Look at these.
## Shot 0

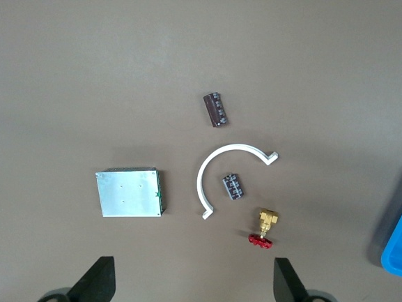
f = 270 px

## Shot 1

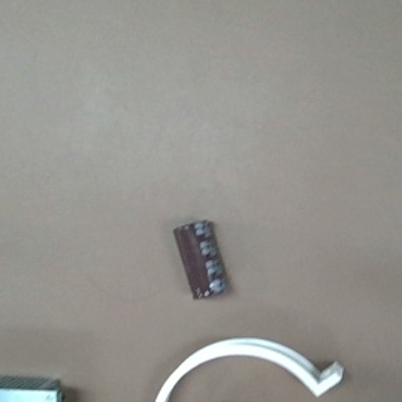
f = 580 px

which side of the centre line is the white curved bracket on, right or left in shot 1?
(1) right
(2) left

1

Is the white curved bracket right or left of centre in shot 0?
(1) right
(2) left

1

